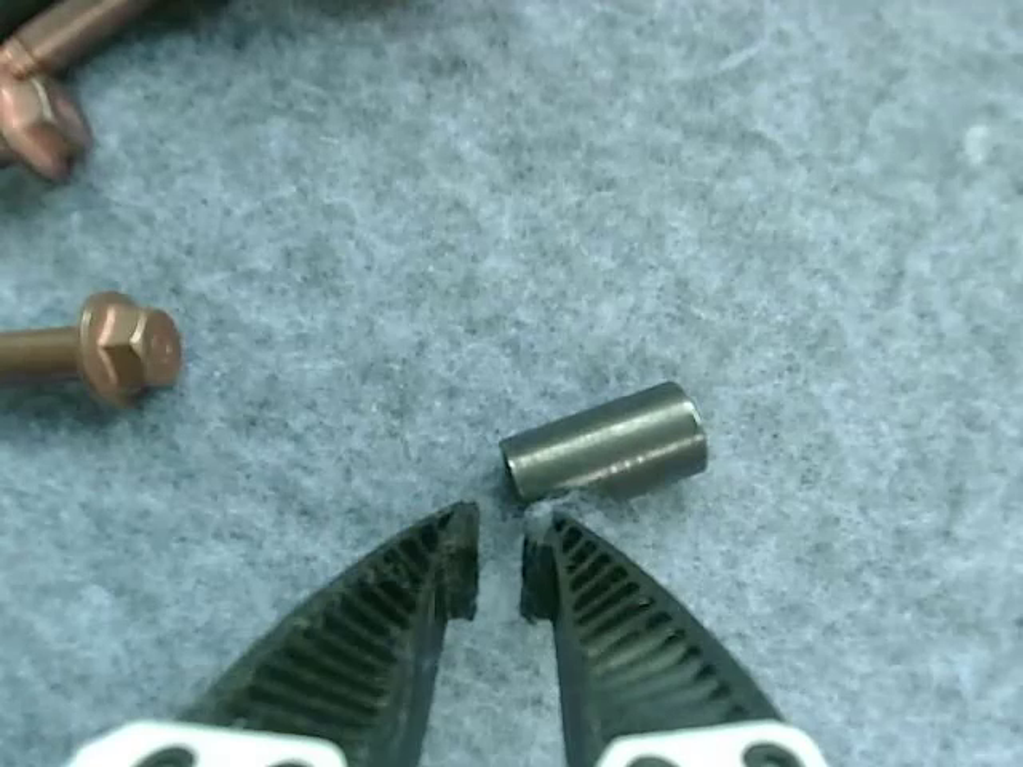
<question>Find the lone sleeve and give the pixel.</question>
<answer>(606, 443)</answer>
